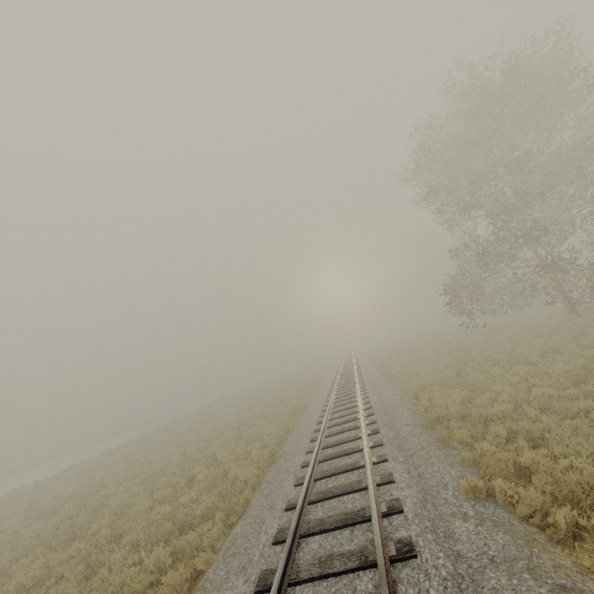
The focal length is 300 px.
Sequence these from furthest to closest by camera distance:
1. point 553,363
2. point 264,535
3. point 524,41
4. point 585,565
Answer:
1. point 524,41
2. point 553,363
3. point 264,535
4. point 585,565

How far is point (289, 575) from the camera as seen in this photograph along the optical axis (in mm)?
4527

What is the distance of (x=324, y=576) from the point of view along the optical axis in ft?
14.2

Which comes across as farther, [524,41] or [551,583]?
[524,41]

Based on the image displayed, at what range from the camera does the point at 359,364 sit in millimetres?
31250

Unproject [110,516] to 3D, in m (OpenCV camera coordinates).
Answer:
(-6.79, 8.01, 10.84)

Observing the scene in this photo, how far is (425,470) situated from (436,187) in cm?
1649

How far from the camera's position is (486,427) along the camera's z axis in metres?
8.13

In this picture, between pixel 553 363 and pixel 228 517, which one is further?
pixel 553 363

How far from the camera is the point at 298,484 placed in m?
7.62

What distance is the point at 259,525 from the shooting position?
667cm

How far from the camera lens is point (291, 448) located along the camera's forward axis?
37.2 ft

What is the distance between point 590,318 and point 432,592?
2156cm

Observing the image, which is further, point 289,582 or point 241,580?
point 241,580

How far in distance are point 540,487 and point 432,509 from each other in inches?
71.3

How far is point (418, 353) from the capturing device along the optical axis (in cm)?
2542

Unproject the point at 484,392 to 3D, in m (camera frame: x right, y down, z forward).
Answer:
(6.74, 3.43, 10.70)

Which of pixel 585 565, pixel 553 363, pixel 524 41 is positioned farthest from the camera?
pixel 524 41

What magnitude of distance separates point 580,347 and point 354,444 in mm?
10379

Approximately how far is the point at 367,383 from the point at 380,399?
186 inches
